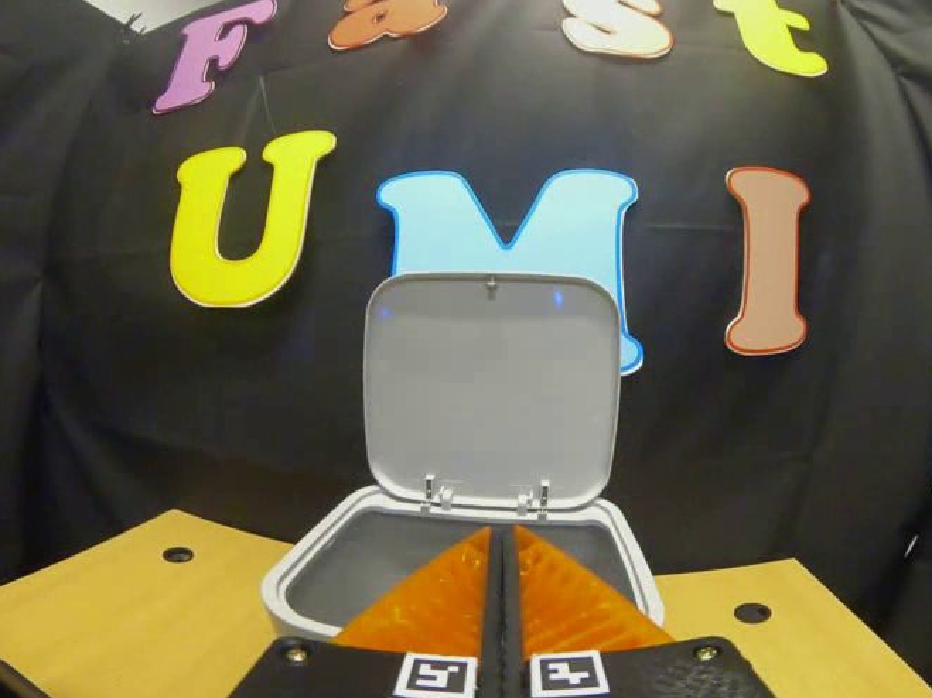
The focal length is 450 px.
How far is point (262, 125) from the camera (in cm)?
56.6
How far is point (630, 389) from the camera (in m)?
0.556
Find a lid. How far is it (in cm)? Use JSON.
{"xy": [492, 380], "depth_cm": 32.0}
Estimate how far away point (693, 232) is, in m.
0.533
